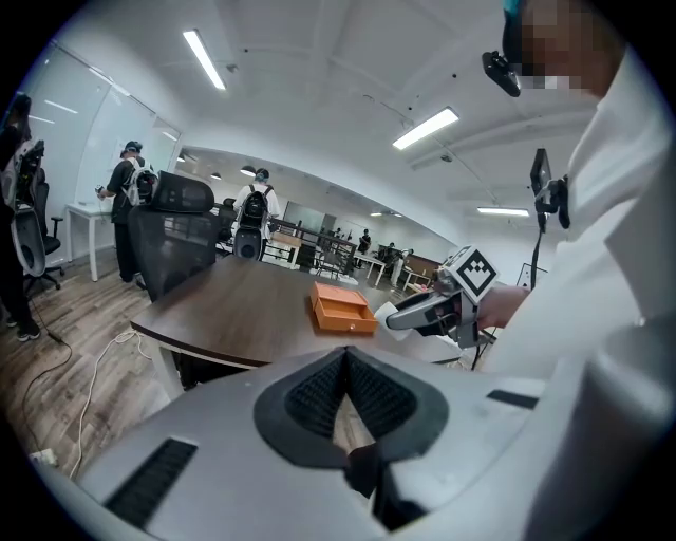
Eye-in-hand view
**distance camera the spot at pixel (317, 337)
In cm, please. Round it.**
Seen from the camera, the spot at pixel (317, 337) lies at a depth of 50 centimetres.

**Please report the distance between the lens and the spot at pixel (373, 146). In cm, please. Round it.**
From where the picture was taken, the spot at pixel (373, 146) is about 311 centimetres away.

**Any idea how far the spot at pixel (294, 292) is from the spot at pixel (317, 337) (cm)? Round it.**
A straight line from the spot at pixel (294, 292) to the spot at pixel (317, 337) would be 32 centimetres long.

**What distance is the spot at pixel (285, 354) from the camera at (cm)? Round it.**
The distance from the camera to the spot at pixel (285, 354) comes out to 38 centimetres.

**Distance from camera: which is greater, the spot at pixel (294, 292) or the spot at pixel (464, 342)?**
Of the spot at pixel (294, 292) and the spot at pixel (464, 342), the one sitting further away is the spot at pixel (294, 292).

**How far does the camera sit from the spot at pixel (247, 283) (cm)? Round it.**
Seen from the camera, the spot at pixel (247, 283) lies at a depth of 67 centimetres.

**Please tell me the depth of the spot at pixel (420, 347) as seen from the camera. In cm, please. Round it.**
The spot at pixel (420, 347) sits 63 centimetres from the camera.

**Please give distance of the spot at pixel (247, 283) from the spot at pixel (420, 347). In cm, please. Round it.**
distance from the spot at pixel (247, 283) to the spot at pixel (420, 347) is roughly 83 centimetres

